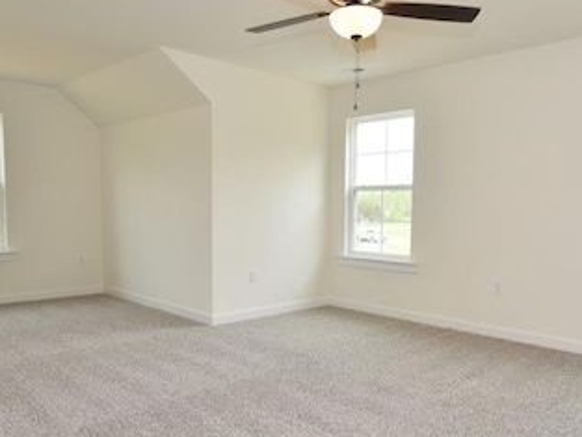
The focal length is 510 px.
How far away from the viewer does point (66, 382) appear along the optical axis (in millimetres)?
3665

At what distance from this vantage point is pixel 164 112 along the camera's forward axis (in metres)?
5.68

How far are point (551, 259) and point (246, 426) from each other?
282 cm

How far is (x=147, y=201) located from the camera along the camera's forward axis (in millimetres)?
6072

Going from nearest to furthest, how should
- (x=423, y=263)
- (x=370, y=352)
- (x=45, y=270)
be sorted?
(x=370, y=352) < (x=423, y=263) < (x=45, y=270)

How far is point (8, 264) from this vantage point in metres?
6.38

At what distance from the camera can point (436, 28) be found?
151 inches

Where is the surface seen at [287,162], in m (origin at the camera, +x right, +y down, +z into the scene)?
(0.00, -0.61, 5.68)

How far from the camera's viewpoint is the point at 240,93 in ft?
17.3

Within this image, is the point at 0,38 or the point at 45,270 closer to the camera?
the point at 0,38

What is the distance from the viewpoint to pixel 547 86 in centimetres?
403

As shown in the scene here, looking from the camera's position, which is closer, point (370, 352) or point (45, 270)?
point (370, 352)

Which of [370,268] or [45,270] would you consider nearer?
[370,268]

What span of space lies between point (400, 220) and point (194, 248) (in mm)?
2150

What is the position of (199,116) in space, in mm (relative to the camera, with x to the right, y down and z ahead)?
(-856, -1005, 5217)

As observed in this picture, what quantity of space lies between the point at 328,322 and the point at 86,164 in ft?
12.5

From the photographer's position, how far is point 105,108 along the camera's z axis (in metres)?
6.31

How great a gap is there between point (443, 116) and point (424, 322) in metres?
2.05

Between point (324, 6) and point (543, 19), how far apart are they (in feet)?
5.22

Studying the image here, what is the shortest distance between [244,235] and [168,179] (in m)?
1.09

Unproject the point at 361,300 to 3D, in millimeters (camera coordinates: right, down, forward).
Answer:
(826, 922, 5660)

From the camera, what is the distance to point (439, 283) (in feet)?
16.0

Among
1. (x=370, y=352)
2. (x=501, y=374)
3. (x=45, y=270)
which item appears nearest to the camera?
(x=501, y=374)
